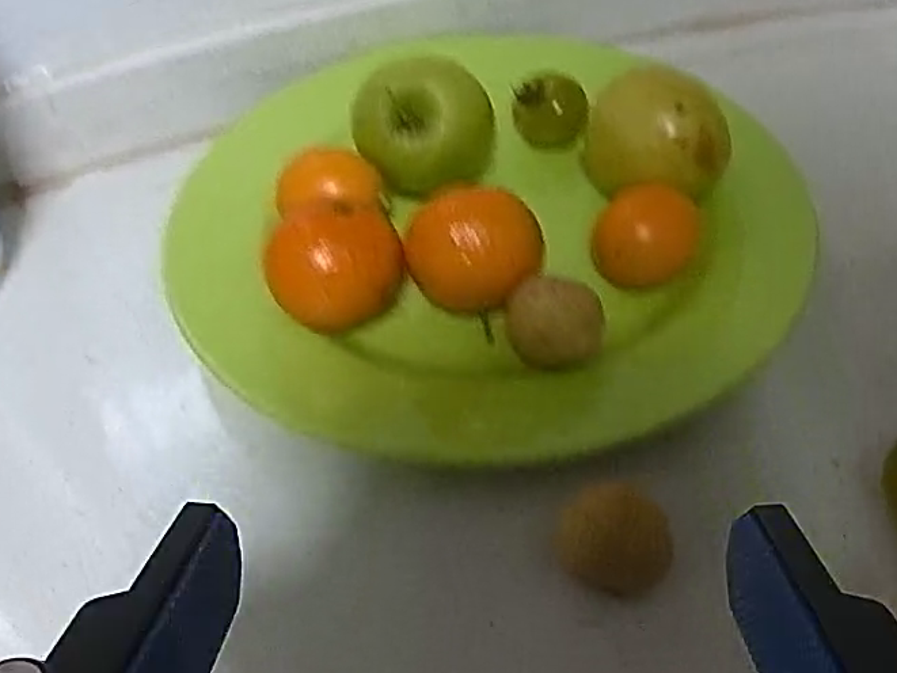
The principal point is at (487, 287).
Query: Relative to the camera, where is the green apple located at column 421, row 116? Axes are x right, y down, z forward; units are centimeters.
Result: (-2.1, -6.3, 27.7)
